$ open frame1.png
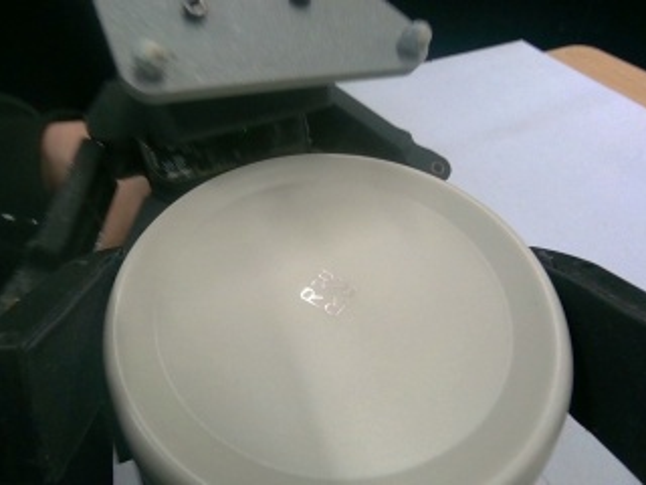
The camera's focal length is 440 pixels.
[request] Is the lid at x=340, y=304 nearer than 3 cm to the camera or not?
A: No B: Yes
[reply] A
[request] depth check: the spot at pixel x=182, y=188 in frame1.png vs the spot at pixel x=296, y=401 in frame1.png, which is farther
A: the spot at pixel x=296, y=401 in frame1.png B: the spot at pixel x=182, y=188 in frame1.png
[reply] B
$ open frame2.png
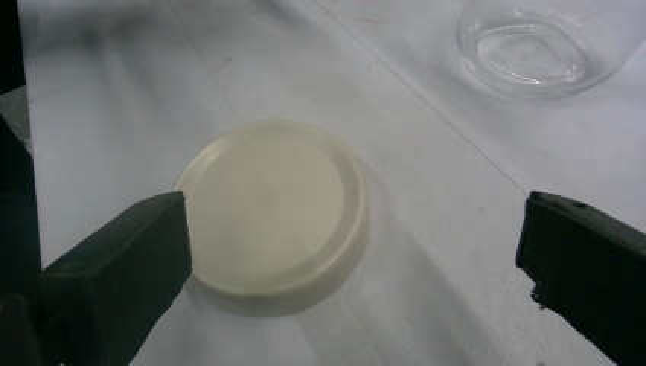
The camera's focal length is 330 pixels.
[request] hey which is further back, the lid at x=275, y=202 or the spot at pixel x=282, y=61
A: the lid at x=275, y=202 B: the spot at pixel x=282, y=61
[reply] B
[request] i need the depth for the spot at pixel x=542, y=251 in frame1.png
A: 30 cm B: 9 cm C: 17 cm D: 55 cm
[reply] B
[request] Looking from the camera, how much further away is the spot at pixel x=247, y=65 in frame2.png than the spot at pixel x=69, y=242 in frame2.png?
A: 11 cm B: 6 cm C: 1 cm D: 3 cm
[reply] B
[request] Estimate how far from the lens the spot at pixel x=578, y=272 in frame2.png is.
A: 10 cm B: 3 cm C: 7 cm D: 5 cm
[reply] C
